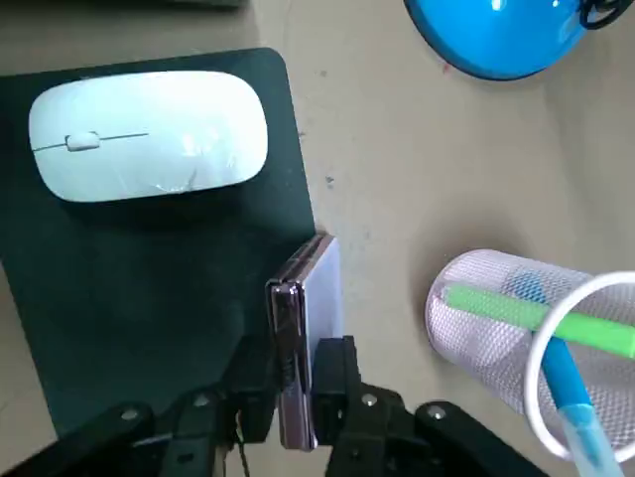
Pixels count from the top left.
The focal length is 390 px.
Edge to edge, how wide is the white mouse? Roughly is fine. 56 mm
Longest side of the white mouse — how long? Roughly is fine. 110 mm
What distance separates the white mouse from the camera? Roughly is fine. 180 mm
